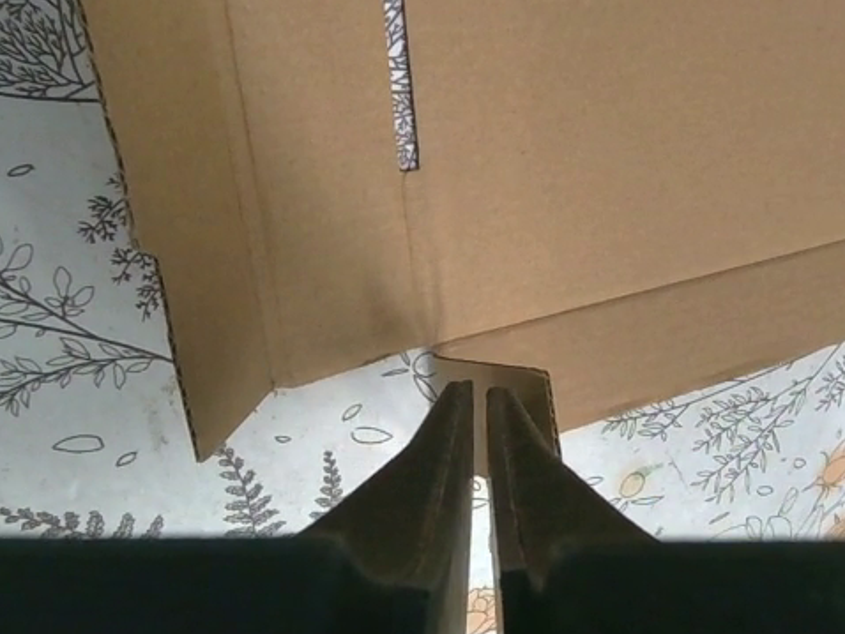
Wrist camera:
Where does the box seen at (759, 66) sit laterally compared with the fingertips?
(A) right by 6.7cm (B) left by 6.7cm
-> (A) right by 6.7cm
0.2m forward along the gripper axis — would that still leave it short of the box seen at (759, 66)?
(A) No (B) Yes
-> (A) No
